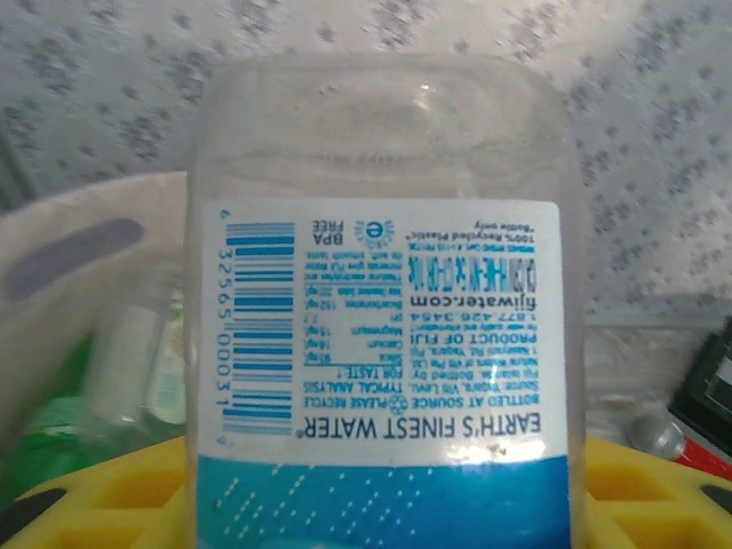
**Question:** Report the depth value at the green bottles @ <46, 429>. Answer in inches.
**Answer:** around 9.8 inches

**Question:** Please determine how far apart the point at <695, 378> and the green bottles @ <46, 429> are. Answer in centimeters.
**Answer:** around 65.6 centimeters

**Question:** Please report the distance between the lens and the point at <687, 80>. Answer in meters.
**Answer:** around 0.415 meters

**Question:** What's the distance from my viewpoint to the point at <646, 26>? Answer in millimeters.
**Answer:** around 378 millimeters

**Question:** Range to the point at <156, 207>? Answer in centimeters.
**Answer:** around 29.9 centimeters

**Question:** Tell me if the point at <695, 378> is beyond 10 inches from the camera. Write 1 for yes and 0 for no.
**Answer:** 1

